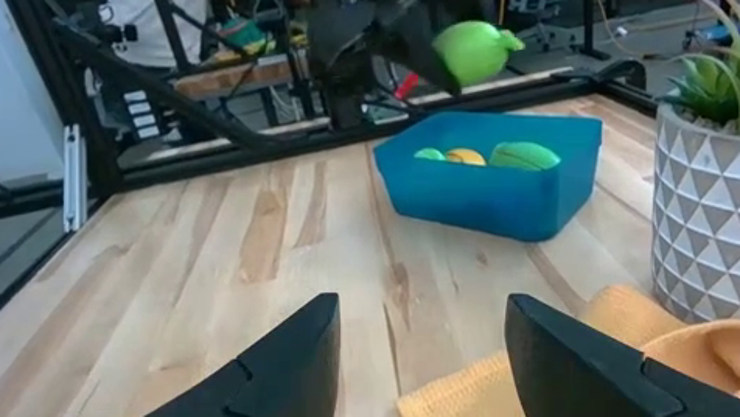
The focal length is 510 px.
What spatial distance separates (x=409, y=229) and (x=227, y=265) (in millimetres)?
176

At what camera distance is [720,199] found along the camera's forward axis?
0.792 feet

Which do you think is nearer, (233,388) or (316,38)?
(233,388)

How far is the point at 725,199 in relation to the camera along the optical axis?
239mm

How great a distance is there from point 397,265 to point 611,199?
206mm

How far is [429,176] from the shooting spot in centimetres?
44.7

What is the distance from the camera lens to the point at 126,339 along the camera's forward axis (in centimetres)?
40.2

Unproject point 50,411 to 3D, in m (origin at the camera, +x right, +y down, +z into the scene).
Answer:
(-0.216, 0.137, 0.341)

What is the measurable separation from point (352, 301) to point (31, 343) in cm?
27.5

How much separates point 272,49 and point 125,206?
47.97 inches

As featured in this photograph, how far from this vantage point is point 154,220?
629 millimetres

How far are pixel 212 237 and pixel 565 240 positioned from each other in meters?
0.36

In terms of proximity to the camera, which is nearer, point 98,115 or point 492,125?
point 492,125

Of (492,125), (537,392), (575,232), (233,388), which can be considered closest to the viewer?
(233,388)

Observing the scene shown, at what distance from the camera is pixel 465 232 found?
0.45 metres

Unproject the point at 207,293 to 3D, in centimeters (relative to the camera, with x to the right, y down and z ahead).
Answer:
(-14.1, 7.4, 44.3)

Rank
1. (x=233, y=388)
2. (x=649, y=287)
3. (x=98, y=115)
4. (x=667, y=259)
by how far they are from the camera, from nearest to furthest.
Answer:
(x=233, y=388), (x=667, y=259), (x=649, y=287), (x=98, y=115)

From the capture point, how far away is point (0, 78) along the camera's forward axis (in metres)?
3.53

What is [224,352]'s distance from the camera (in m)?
0.36

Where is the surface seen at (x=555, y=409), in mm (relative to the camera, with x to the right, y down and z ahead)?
(33, 36, 86)

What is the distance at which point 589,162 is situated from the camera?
429 millimetres

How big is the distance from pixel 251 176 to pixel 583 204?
44.2 cm

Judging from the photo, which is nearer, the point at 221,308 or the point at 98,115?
the point at 221,308
